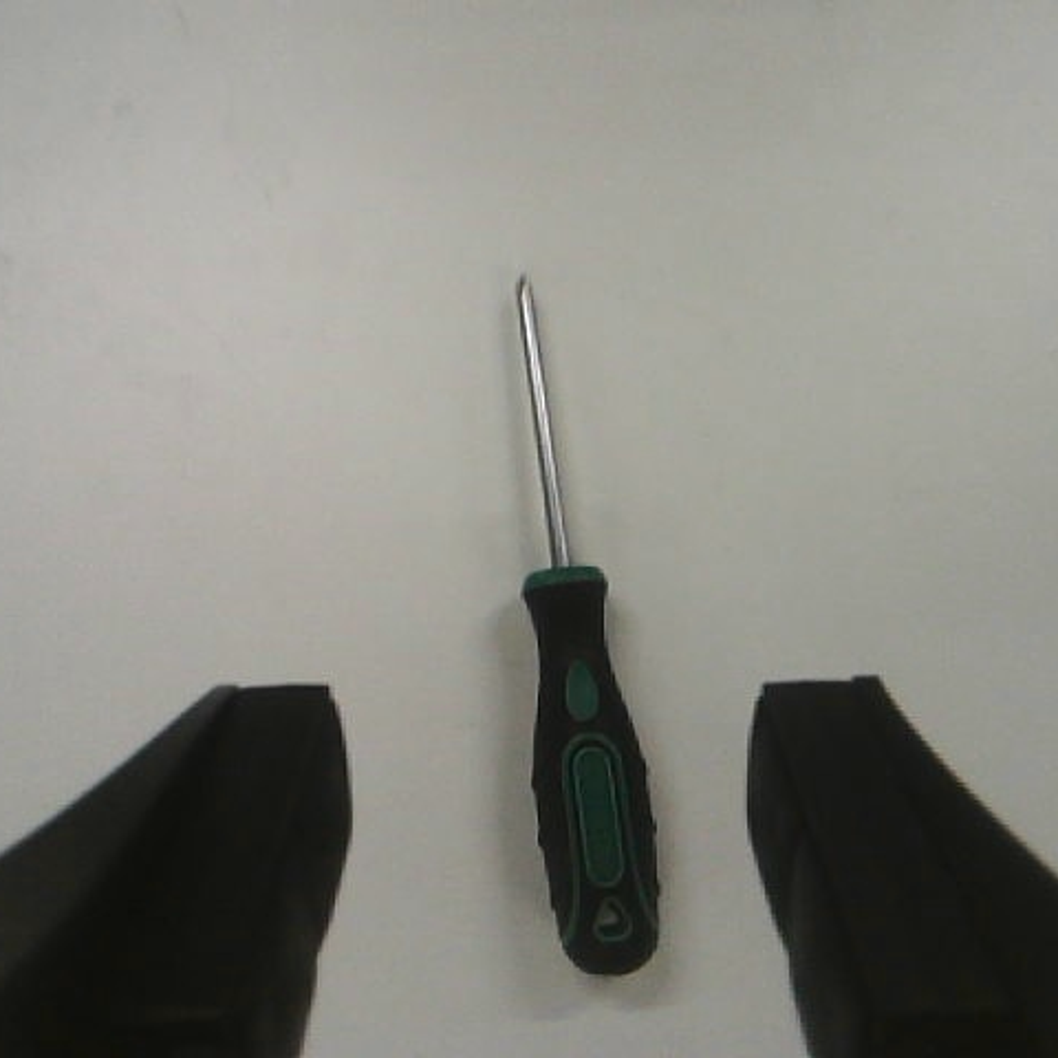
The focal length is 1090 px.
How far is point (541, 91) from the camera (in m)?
0.381
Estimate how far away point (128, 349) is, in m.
0.352
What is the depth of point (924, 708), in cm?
33.0
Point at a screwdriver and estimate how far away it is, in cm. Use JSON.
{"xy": [591, 770], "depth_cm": 29.2}
